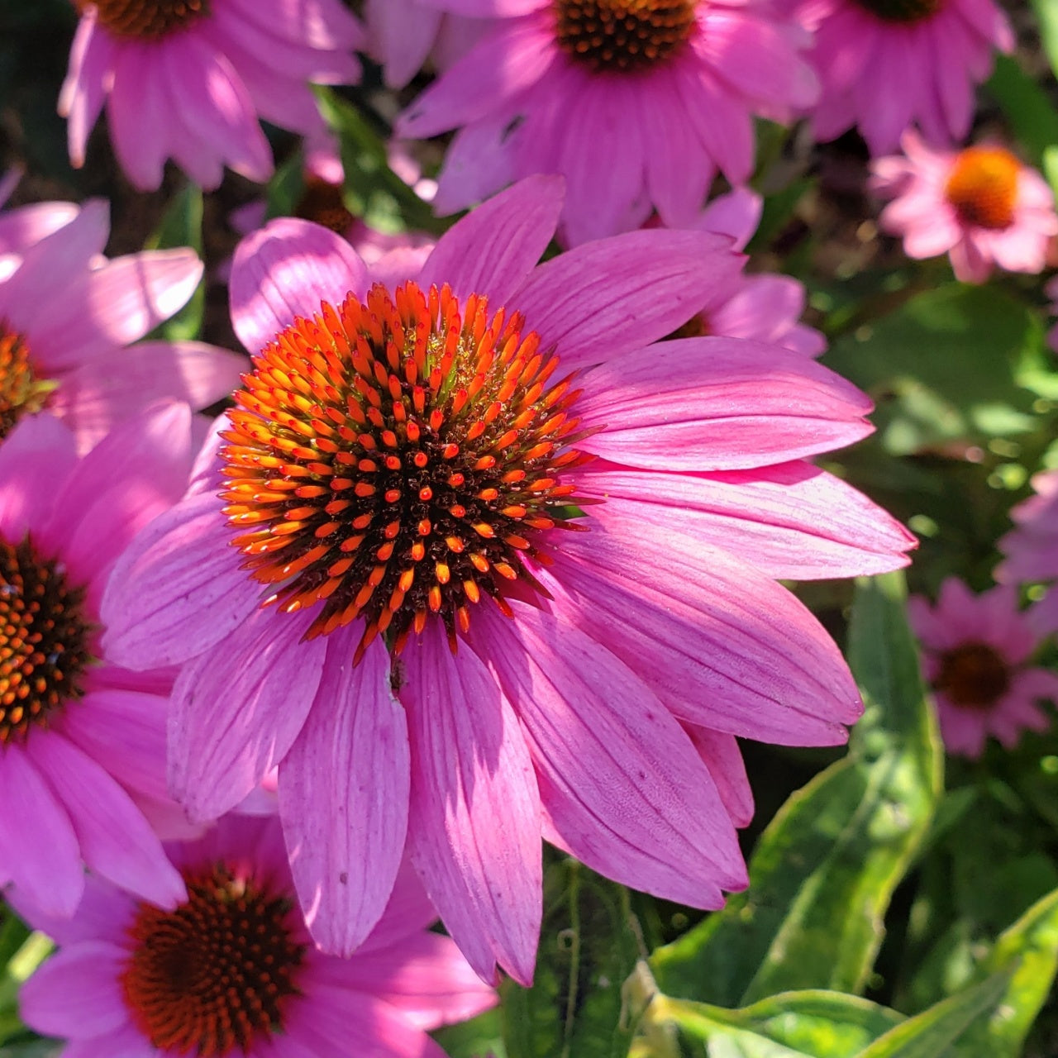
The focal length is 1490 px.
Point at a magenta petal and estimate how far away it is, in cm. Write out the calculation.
Pixel: (474, 808)
Endpoints: (436, 621), (521, 983)
Size in pixels = √((521 - 436)² + (983 - 621)²) = 372 px
True size ≈ 3.8 cm
Distance from the camera = focal length · true size / size in pixels = 1490 · 3.8 / 372 = 15.2 cm
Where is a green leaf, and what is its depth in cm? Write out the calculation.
Pixel: (828, 840)
Endpoints: (746, 1002), (902, 577)
Size in pixels = √((902 - 746)² + (1002 - 577)²) = 453 px
True size ≈ 6.3 cm
Distance from the camera = focal length · true size / size in pixels = 1490 · 6.3 / 453 = 20.7 cm
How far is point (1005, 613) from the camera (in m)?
0.279
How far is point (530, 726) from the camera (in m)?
0.157
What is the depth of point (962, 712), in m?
0.280
